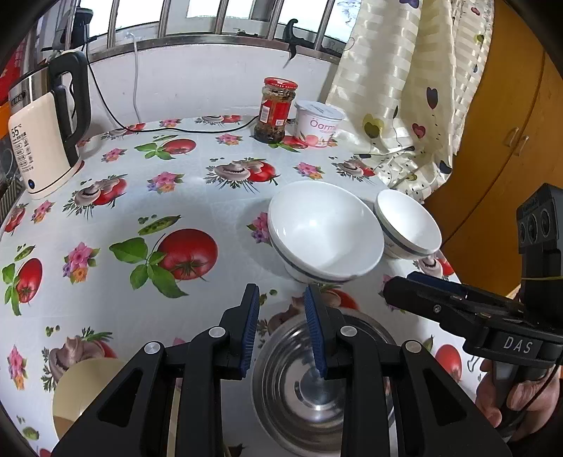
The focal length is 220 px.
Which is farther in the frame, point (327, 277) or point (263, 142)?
point (263, 142)

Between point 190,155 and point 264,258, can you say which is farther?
point 190,155

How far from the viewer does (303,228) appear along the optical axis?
22.8 centimetres

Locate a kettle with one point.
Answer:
(42, 134)

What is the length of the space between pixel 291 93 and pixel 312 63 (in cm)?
26.9

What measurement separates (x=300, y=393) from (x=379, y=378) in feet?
0.435

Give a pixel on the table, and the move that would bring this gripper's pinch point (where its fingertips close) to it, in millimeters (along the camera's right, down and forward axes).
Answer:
(148, 197), offset (-182, -88, 126)

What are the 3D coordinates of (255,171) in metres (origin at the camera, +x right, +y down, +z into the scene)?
(-0.039, -0.105, 0.342)

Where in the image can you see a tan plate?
(84,390)

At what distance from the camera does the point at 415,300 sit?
0.109m

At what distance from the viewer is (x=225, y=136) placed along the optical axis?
41.1 cm

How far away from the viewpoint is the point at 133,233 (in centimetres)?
21.4

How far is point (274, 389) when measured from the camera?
139 millimetres

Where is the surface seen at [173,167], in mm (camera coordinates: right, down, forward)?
(-172, -111, 309)

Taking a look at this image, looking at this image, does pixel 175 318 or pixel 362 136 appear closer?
pixel 175 318

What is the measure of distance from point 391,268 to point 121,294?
0.326m

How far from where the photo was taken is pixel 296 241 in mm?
224

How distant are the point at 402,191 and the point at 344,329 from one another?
580mm

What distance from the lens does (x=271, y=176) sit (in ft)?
1.118

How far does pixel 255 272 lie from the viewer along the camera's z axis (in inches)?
8.70
